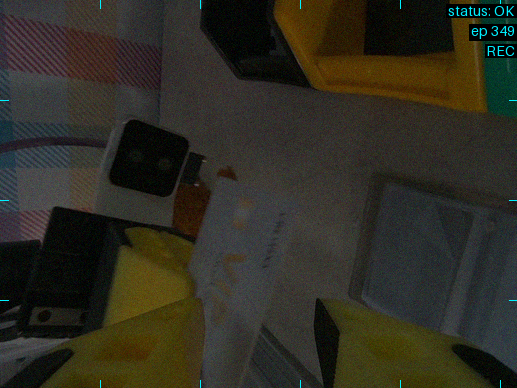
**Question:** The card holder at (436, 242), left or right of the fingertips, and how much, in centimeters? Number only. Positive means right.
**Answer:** +11.0

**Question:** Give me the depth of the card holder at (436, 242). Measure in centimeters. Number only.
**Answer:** 19.4

